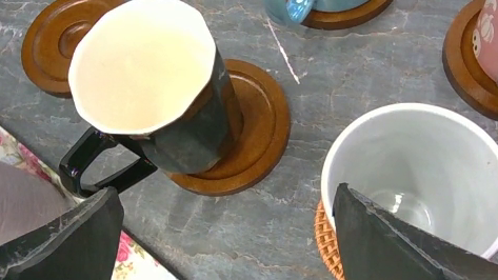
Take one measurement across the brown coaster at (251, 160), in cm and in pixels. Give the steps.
Physical span ≈ 10.0 cm
Opposite edges: (210, 195), (269, 76)
Span in the image = √((269 − 210)² + (195 − 76)²) = 133 px
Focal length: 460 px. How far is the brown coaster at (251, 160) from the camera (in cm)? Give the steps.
Distance from the camera = focal length × physical span / span in the image = 460 × 10.0 / 133 = 34.6 cm
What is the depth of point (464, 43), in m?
0.328
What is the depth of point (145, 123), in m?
0.231
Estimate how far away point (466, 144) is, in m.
0.215
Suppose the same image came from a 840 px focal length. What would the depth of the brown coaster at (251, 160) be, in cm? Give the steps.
Distance from the camera = focal length × physical span / span in the image = 840 × 10.0 / 133 = 63.2 cm
